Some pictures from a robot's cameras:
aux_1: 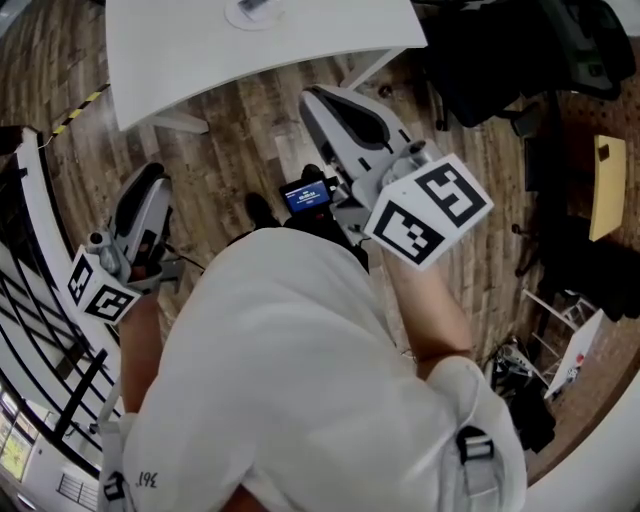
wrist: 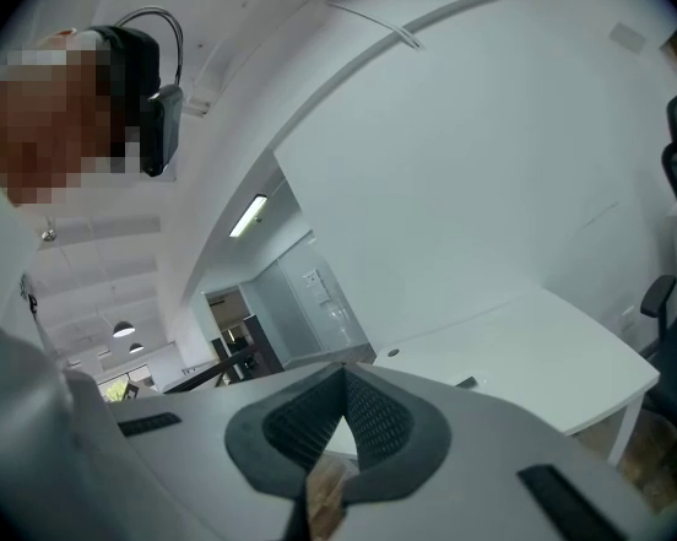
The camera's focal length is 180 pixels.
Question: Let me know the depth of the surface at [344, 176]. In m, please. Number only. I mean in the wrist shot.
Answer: 0.91

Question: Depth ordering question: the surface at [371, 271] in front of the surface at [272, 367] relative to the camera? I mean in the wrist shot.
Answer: yes

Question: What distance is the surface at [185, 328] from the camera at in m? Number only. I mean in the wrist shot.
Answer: 4.13

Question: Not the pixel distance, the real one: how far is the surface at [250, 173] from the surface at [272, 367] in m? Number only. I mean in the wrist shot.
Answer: 1.79

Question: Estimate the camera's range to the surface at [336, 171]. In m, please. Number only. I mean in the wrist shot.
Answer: 0.93

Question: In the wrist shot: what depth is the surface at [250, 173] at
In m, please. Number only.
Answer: 1.25

